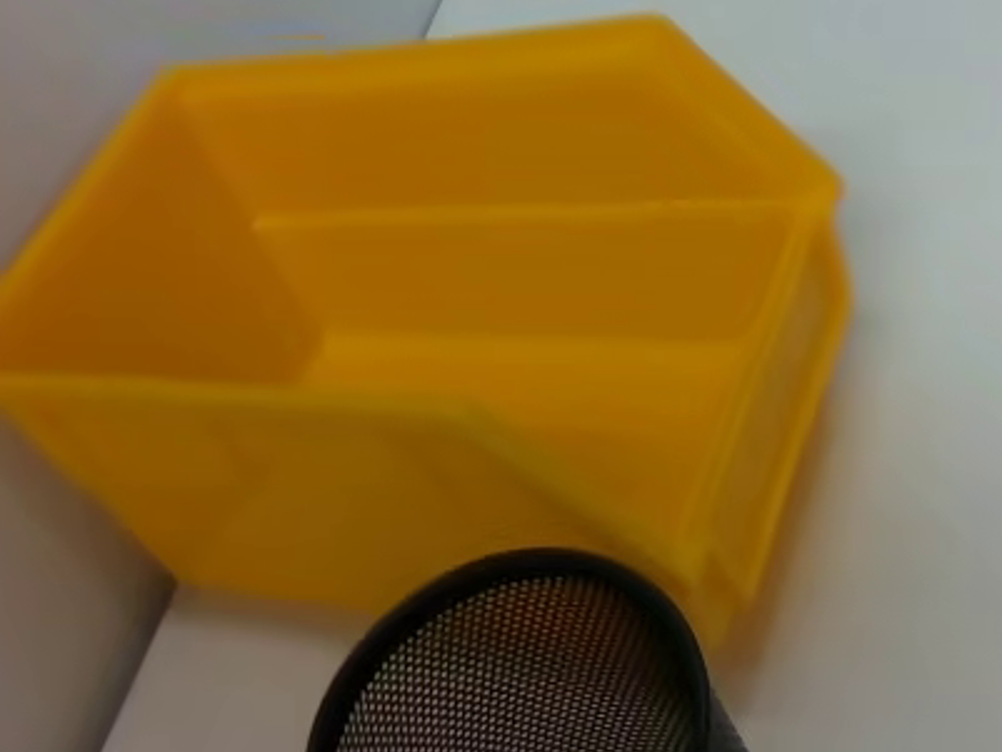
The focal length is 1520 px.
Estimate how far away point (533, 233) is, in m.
0.479
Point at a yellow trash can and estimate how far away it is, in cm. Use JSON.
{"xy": [381, 318], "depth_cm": 54.4}
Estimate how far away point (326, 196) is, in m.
0.508
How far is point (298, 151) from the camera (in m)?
0.496
